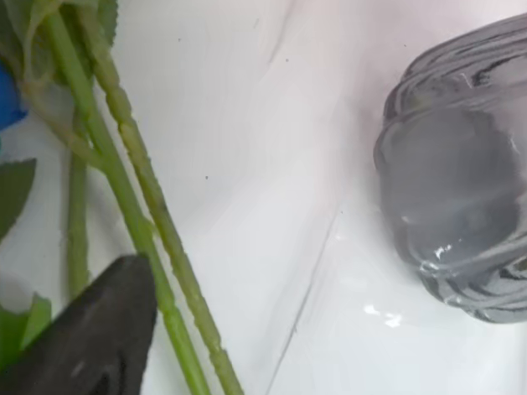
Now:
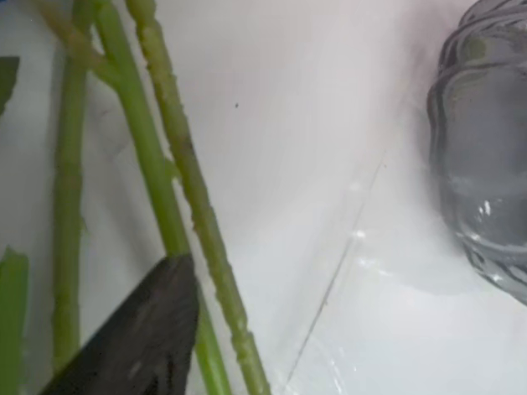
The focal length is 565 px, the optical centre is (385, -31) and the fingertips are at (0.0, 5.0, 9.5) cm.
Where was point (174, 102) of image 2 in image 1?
[150, 177]
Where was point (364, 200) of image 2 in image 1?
[323, 244]
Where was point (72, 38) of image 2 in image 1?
[72, 141]
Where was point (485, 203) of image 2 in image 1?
[429, 228]
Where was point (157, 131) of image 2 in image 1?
[138, 200]
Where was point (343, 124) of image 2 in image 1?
[299, 182]
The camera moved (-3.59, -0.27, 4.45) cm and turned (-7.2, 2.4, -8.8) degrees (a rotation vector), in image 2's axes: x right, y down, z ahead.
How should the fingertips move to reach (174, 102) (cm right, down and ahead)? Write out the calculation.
Same point in image 1: (150, 177)
Lens distortion: small
Corrected for the turn = (150, 177) rotated by (7.2, -2.4, 8.8) degrees = (107, 64)
Parallax in x = 107 − 174 = -67 px
Pixels from centre = 107 − 385 = -278 px
Depth = (focal length × move right − pixels from centre × move ahead) / parallax = (565 × (-3.59) − (-278) × 4.45) / (-67) = (-2028.35 − (-1237.1)) / (-67) = -791.25 / (-67) = 11.8 cm
Right of the camera ≈ -4.4 cm
Down from the camera ≈ 2.6 cm
Offset = (right, down, depth) − fingertips = (-4.4, 2.6, 11.8) − (0.0, 5.0, 9.5) = (-4.4, -2.4, 2.3) cm
Between the fingers? no
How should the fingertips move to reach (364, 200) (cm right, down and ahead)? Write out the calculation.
Same point in image 1: (323, 244)
Lens distortion: small
Corrected for the turn = (323, 244) rotated by (7.2, -2.4, 8.8) degrees = (268, 149)
Parallax in x = 268 − 364 = -96 px
Pixels from centre = 268 − 385 = -117 px
Depth = (focal length × move right − pixels from centre × move ahead) / parallax = (565 × (-3.59) − (-117) × 4.45) / (-96) = (-2028.35 − (-520.65)) / (-96) = -1507.7 / (-96) = 15.7 cm
Right of the camera ≈ -0.6 cm
Down from the camera ≈ 6.0 cm
Offset = (right, down, depth) − fingertips = (-0.6, 6.0, 15.7) − (0.0, 5.0, 9.5) = (-0.6, 1.0, 6.2) cm
Between the fingers? no
